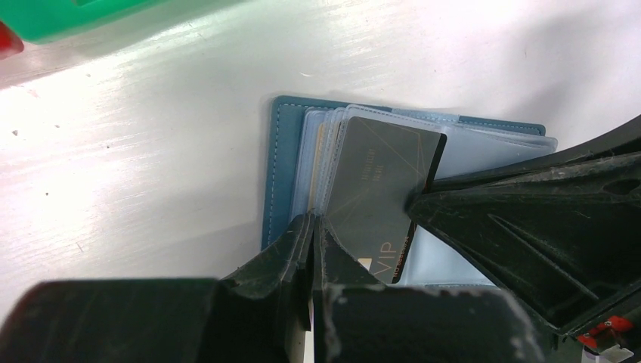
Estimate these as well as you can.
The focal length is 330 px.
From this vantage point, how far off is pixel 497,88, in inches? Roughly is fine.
Around 7 in.
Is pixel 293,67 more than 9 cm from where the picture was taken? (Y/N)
Y
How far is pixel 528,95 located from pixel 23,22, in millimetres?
Around 232 mm.
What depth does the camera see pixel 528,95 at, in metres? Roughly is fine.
Around 0.20 m.
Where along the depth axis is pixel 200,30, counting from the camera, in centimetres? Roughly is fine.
It's about 12 cm away.
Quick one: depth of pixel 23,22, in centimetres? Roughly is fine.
About 8 cm.
